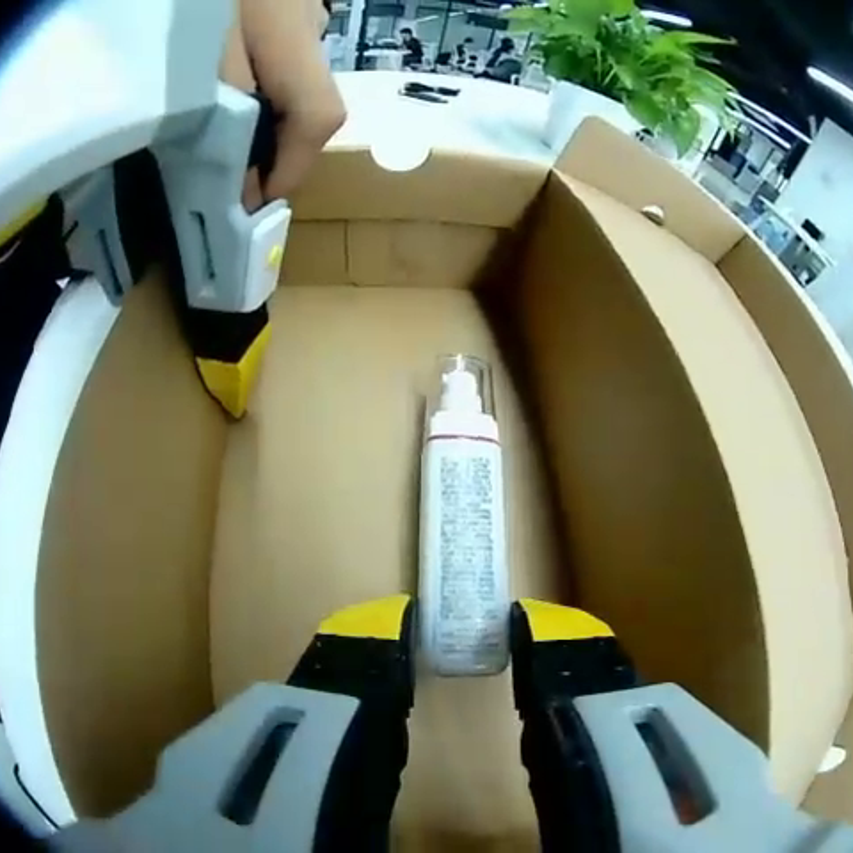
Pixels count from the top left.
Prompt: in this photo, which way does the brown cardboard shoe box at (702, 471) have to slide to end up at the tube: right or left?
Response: left

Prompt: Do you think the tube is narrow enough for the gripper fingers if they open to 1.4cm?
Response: no

